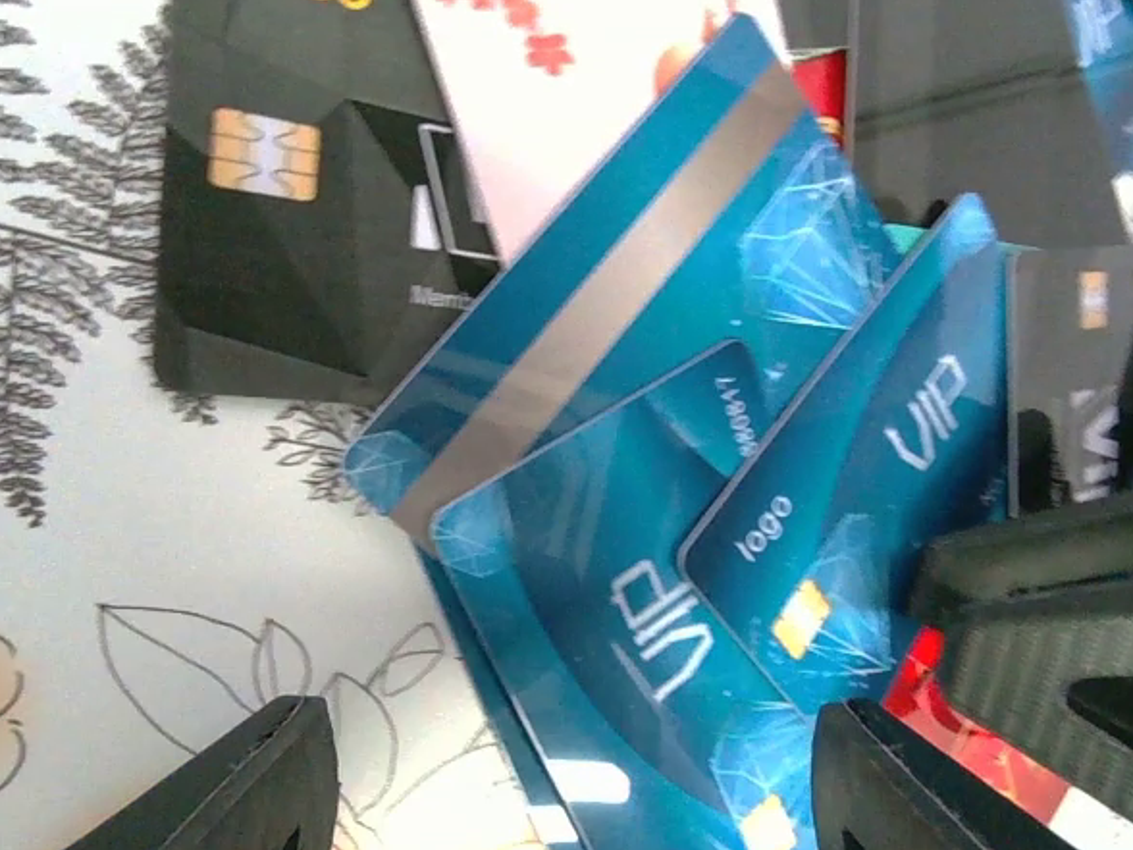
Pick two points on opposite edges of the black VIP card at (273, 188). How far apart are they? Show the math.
True size ≈ 3.5 cm
Edges: (163, 185), (475, 195)
Apparent size = √((475 − 163)² + (195 − 185)²) = 312 px
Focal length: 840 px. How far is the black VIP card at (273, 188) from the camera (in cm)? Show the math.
Distance = focal length × true size ÷ apparent size = 840 × 3.5 ÷ 312 = 9.4 cm
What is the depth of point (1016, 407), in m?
0.155
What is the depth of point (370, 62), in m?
0.097
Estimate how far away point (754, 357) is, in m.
0.123
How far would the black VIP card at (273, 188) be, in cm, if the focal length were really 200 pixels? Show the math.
Distance = focal length × true size ÷ apparent size = 200 × 3.5 ÷ 312 = 2.2 cm
